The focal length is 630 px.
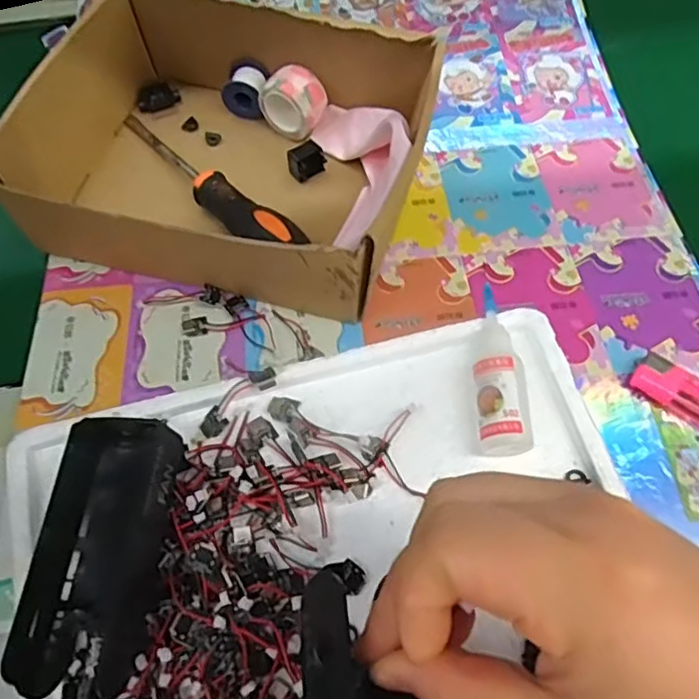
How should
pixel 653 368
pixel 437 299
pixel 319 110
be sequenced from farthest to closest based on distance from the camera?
pixel 319 110 > pixel 437 299 > pixel 653 368

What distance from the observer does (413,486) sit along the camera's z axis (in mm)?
298

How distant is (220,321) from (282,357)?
0.146 feet

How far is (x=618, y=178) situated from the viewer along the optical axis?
1.361 feet

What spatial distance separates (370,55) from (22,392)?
28.2 centimetres

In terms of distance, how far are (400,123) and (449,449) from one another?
0.590ft

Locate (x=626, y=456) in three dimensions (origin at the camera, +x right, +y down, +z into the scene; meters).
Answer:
(0.141, 0.055, 0.320)

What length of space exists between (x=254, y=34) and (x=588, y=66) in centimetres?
24.7

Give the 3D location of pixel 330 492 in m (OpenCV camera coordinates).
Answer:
(-0.009, 0.067, 0.292)

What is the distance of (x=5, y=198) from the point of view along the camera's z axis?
0.332 m

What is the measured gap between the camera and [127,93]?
433mm

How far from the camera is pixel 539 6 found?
1.608 feet

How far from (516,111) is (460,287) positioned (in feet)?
0.534

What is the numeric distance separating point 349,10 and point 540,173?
204 mm

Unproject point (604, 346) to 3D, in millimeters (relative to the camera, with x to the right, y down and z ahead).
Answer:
(141, -2, 348)

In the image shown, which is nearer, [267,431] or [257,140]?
[267,431]

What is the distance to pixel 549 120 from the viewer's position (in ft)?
1.460

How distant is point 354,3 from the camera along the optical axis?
49.0 centimetres

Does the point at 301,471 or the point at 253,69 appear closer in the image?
the point at 301,471

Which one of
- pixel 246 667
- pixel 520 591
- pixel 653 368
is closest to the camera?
pixel 520 591

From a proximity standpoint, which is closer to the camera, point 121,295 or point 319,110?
point 121,295

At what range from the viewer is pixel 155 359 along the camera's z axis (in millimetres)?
347

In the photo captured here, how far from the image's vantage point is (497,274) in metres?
0.374
